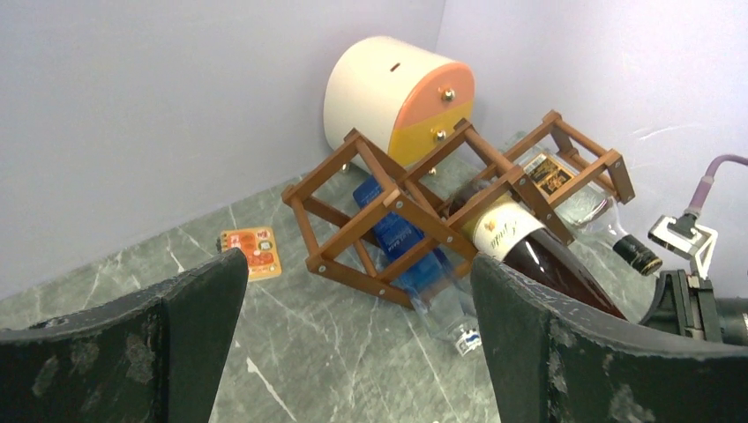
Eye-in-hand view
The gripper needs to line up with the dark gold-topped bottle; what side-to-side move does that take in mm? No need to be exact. Right by 153 mm.
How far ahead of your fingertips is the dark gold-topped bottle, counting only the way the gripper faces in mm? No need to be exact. About 176 mm.
